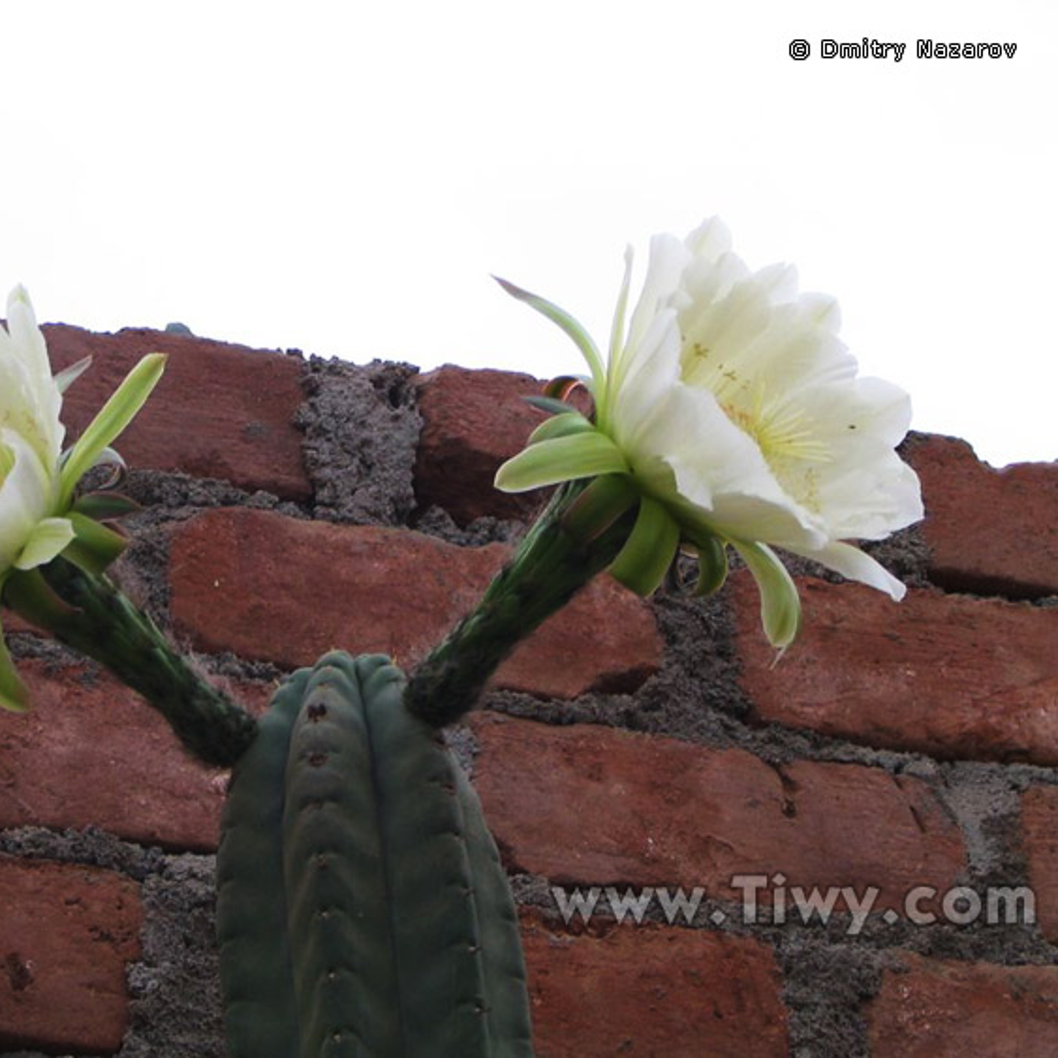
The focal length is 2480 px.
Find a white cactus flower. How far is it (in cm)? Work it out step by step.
Position in the image: (737, 420)
Edge pixels: (508, 284), (902, 589)
Size in pixels = √((902 − 508)² + (589 − 284)²) = 498 px
Physical size ≈ 18.0 cm
Distance = focal length × physical size / size in pixels = 2480 × 18.0 / 498 = 89.6 cm
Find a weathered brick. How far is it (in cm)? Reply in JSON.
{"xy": [177, 416], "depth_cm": 124.1}
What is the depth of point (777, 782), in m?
1.219
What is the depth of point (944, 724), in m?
1.258
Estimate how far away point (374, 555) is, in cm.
122.8
